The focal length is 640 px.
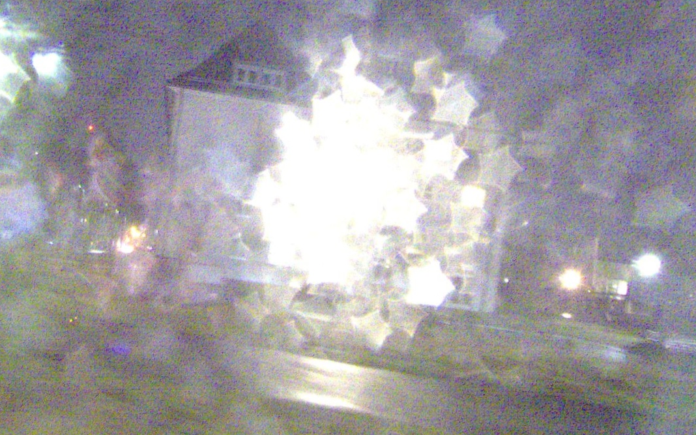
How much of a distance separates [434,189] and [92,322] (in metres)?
36.4

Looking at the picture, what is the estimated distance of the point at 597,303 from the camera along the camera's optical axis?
185ft

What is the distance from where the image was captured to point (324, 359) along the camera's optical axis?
10.7 metres

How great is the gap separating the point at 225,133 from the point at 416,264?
1544cm

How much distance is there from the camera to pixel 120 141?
1583 centimetres

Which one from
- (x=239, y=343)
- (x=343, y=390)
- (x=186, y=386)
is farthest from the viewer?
(x=186, y=386)

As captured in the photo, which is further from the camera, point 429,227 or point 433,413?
point 429,227

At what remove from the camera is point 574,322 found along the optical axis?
140ft

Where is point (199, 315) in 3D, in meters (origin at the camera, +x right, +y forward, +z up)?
(-3.21, 13.61, -2.06)

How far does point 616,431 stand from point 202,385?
3593 cm

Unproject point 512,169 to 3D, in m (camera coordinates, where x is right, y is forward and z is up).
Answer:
(11.08, 47.19, 3.05)

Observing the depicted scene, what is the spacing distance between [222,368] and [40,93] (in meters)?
4.30

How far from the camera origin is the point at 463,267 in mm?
46198

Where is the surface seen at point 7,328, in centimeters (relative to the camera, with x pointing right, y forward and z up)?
(-306, 537, -95)

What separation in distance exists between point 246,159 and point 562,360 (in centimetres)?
2919

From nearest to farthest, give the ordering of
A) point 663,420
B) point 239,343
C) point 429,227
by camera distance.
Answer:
point 663,420, point 239,343, point 429,227

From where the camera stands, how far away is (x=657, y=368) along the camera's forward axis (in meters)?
17.4

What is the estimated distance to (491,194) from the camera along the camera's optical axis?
1837 inches

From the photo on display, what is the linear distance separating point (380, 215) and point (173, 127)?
14.9m

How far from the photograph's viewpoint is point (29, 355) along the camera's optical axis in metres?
7.05

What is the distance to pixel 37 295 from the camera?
545 inches

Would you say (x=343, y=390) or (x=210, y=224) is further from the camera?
(x=210, y=224)
